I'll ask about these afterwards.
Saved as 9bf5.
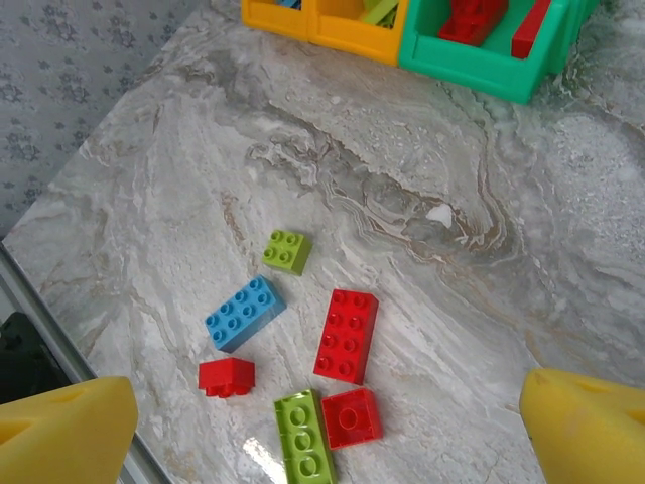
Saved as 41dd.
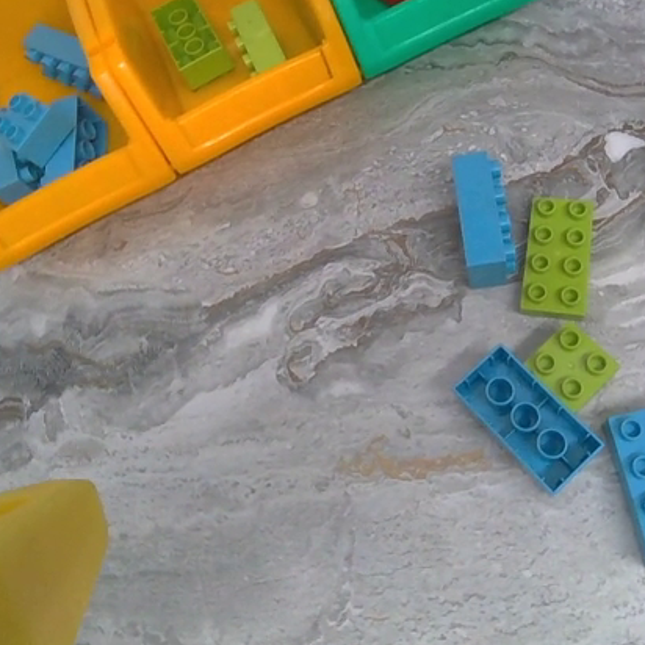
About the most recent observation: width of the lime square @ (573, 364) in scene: 0.032 meters
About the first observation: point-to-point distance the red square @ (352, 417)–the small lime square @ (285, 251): 0.140 meters
